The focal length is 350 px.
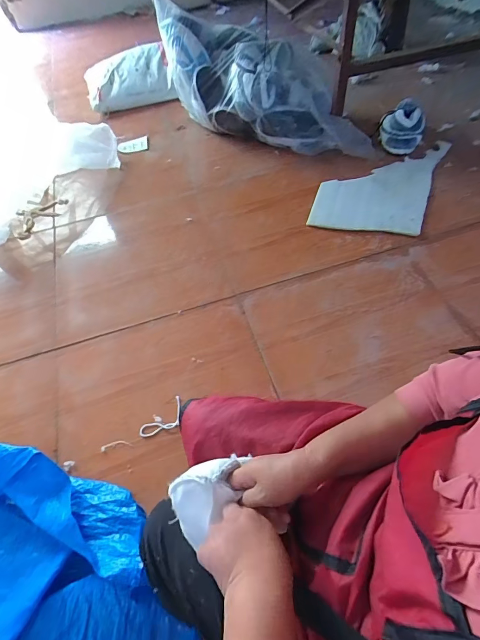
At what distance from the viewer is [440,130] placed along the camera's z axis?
5.068ft

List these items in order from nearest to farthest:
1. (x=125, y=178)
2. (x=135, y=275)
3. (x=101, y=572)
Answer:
(x=101, y=572), (x=135, y=275), (x=125, y=178)

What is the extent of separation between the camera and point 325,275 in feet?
3.90

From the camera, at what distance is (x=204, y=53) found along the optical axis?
1.53 meters

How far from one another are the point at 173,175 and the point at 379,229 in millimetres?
899

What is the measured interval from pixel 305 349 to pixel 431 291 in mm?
437

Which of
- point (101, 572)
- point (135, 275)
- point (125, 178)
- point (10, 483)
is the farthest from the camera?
point (125, 178)

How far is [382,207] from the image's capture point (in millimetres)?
1309

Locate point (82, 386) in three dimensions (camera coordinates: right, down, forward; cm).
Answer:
(-45.6, 19.2, 102.6)

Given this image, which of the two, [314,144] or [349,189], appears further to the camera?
[314,144]

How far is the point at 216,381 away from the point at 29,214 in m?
1.12

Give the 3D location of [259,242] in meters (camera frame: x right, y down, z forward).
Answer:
(0.072, -0.283, 1.303)

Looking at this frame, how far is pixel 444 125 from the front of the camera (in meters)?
1.56

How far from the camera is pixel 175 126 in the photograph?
70.82 inches

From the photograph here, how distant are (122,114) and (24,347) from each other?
4.583 feet

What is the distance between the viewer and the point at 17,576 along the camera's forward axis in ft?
2.53

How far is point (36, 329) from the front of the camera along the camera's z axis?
111.8 cm

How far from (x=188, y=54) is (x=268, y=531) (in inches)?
70.76

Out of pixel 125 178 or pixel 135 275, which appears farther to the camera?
pixel 125 178

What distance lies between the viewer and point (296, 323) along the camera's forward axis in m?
1.08

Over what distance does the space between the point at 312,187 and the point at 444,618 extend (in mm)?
1432

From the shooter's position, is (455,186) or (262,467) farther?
(455,186)

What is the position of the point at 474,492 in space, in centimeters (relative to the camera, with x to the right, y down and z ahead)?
(16.0, 11.7, 24.2)
